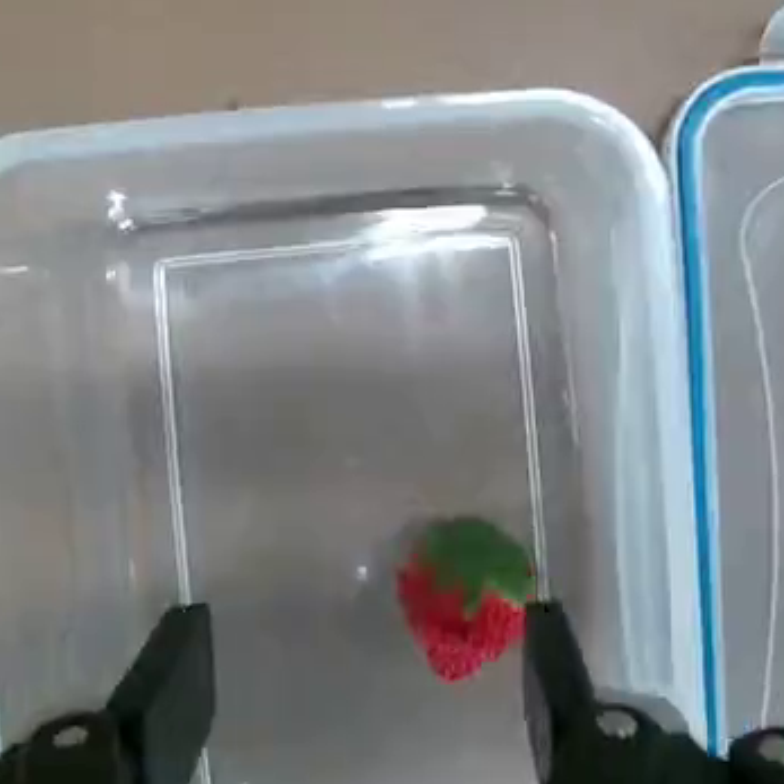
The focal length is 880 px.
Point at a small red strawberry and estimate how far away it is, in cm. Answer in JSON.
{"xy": [462, 611], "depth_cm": 19.9}
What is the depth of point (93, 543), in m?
0.217
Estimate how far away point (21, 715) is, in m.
0.166
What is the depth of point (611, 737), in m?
0.101
